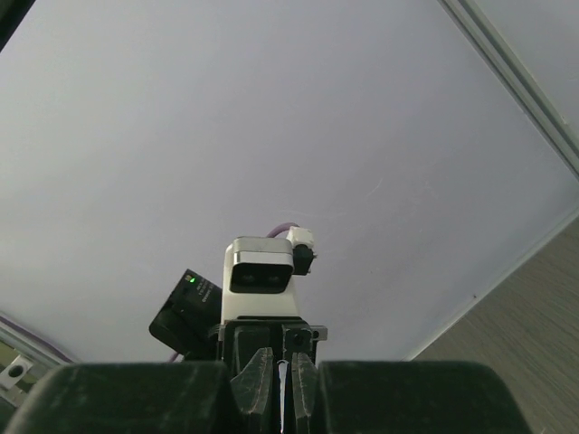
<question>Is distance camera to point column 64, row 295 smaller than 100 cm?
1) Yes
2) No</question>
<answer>1</answer>
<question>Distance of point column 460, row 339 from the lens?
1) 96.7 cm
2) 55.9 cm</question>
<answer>2</answer>
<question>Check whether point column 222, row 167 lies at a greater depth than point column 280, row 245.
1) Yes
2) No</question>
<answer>1</answer>
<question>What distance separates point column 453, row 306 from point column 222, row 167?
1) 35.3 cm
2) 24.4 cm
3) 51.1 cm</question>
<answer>3</answer>
